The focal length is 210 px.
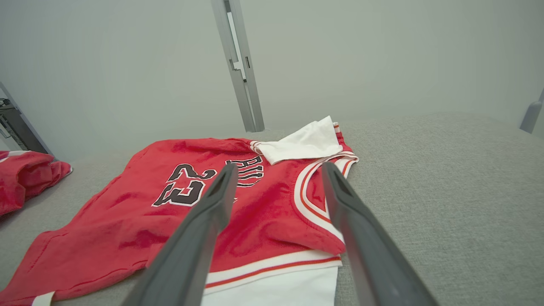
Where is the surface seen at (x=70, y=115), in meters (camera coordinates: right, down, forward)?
(-0.832, -0.153, 0.839)

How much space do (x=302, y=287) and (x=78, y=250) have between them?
0.25 m

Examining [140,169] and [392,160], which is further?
[140,169]

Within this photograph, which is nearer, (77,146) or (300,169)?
(300,169)

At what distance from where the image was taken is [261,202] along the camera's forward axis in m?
0.24

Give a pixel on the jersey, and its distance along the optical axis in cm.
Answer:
(272,208), 24.6 cm

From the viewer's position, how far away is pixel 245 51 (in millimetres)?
666

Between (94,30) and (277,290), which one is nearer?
(277,290)

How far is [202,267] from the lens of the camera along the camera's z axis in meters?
0.07

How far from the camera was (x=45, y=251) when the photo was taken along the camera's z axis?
0.23m

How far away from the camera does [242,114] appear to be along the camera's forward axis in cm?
77.7

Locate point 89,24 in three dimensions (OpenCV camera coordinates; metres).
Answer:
(-0.600, -0.421, 0.661)

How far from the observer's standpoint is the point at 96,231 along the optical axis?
0.23m

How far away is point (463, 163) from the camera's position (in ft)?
0.90

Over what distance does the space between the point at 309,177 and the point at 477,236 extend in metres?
0.18

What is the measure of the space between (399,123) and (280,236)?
34.4cm

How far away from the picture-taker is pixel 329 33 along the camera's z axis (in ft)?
2.02

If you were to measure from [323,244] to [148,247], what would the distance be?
184mm
